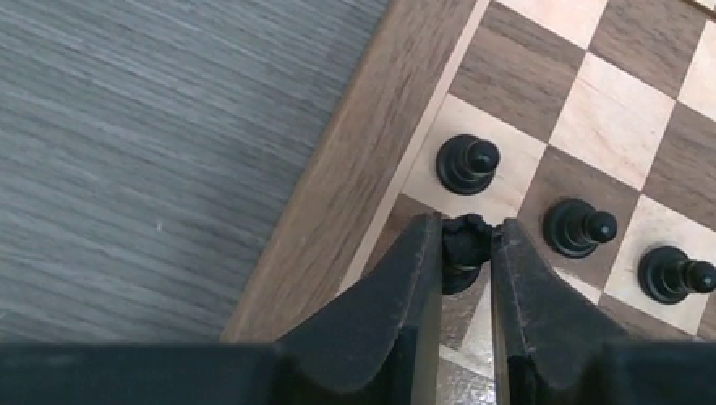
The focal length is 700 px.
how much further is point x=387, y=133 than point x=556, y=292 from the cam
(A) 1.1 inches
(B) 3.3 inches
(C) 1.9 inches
B

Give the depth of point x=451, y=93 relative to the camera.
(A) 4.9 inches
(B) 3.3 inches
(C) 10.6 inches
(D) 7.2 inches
D

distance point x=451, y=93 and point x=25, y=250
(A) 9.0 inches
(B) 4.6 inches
B

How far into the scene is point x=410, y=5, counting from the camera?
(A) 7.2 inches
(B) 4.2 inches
A

